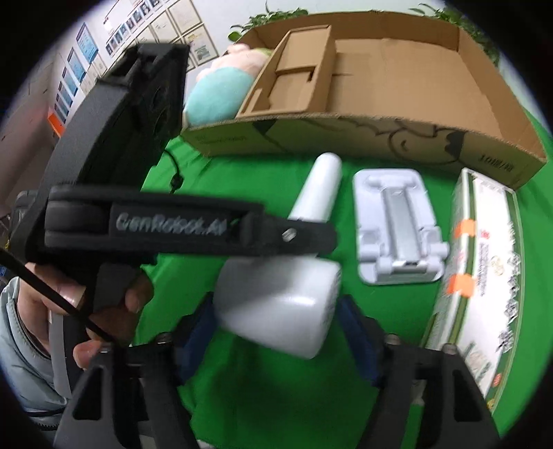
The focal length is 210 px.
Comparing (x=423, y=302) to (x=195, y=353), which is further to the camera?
(x=423, y=302)

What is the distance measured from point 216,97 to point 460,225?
10.46 inches

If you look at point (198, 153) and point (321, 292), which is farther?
point (198, 153)

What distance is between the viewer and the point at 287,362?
4.90 inches

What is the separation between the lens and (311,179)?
15.4 cm

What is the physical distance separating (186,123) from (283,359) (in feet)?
0.87

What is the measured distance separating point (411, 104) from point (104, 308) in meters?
0.35

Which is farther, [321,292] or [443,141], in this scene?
[443,141]

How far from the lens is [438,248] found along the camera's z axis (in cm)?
10.9

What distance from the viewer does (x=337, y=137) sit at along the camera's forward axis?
0.567ft

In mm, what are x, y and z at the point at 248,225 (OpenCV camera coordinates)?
(-11, -4, 78)

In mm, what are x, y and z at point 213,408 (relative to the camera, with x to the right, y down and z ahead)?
(-48, 129, 116)

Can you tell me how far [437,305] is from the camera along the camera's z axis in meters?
0.10

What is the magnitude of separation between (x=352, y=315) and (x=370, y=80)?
310 millimetres

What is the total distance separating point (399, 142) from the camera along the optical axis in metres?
0.15

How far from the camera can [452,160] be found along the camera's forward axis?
0.445 ft

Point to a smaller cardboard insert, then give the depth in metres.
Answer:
(294, 73), 0.234 metres

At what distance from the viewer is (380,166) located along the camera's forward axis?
0.18 metres
